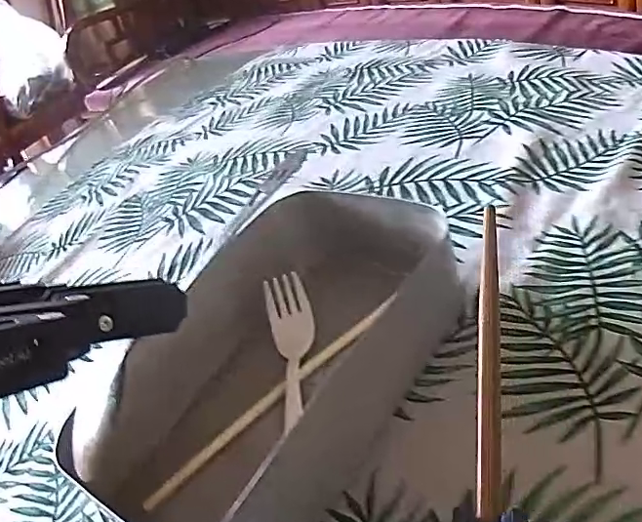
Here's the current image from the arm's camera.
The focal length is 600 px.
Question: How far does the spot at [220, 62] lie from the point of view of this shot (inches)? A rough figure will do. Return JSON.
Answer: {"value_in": 37}

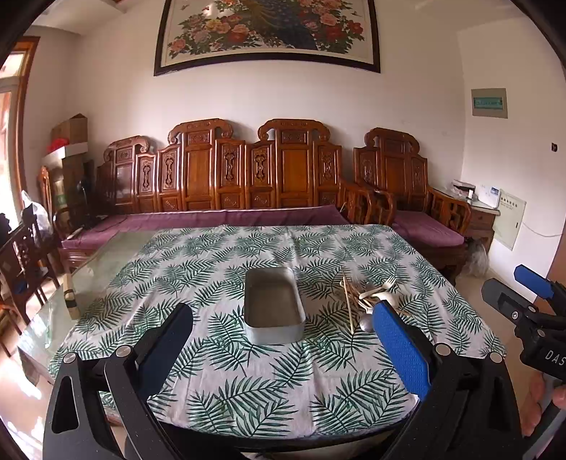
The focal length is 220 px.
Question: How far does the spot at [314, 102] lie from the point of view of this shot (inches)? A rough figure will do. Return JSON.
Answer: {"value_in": 57}

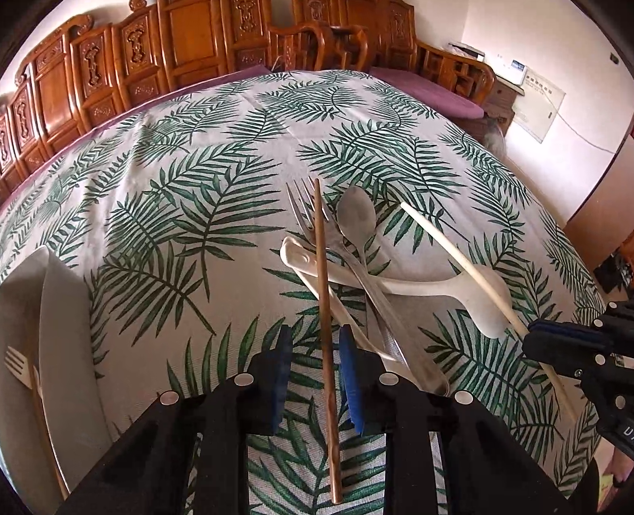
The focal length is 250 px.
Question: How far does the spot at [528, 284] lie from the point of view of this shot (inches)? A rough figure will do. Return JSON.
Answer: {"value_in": 6}

